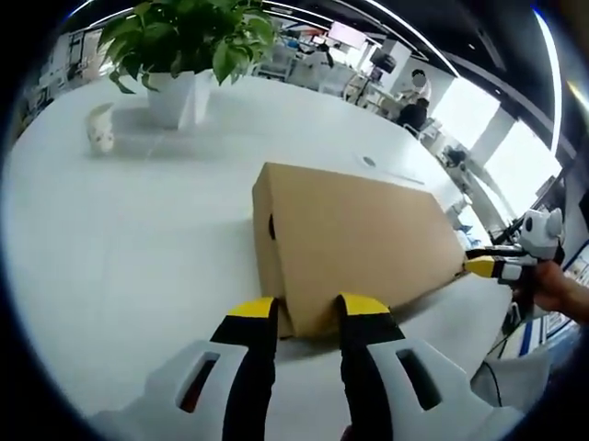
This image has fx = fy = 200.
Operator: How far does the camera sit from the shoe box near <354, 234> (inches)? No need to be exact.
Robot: 6
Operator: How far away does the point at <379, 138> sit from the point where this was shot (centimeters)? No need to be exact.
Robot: 67
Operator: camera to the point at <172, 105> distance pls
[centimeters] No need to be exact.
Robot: 27
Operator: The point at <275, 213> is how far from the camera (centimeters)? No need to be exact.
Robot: 14
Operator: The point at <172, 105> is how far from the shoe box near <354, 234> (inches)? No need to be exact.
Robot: 15
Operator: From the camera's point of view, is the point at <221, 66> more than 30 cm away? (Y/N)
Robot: N.
